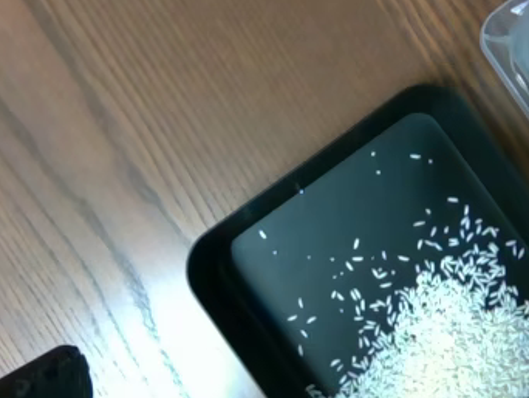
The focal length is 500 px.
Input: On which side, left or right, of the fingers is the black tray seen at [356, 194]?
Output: right
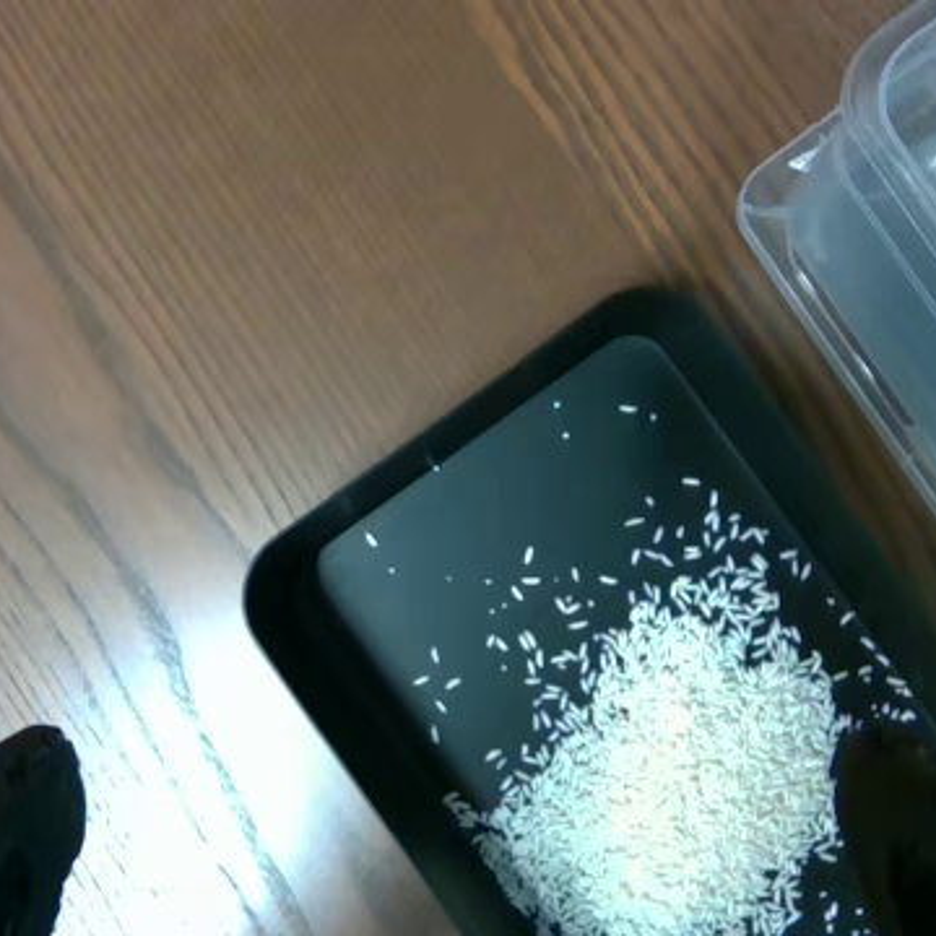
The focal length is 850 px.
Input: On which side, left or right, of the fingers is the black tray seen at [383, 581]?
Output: left
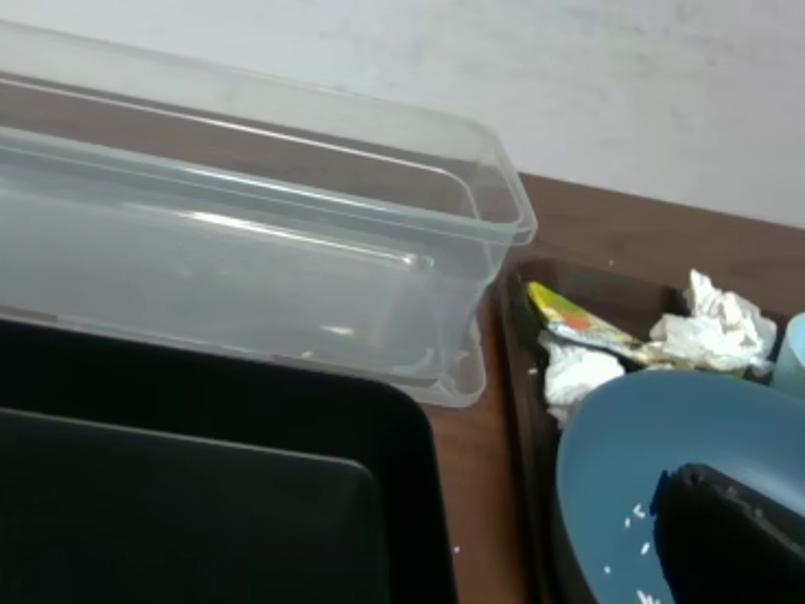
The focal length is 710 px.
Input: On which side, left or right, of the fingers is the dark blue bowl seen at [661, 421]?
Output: right
